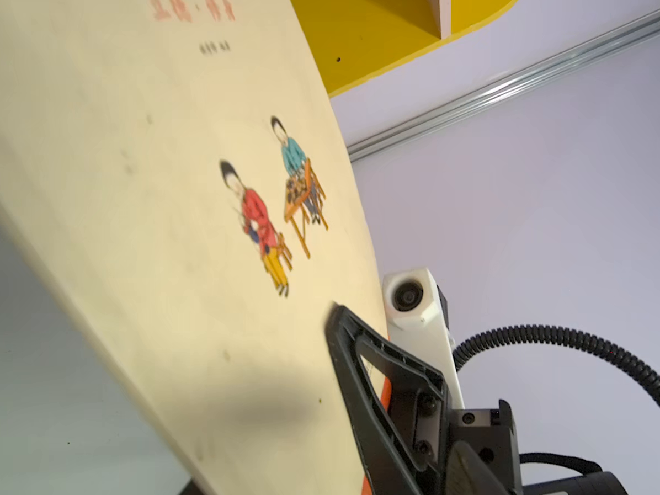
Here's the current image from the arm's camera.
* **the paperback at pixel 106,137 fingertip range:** 3.3 inches
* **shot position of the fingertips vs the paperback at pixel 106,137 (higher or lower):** lower
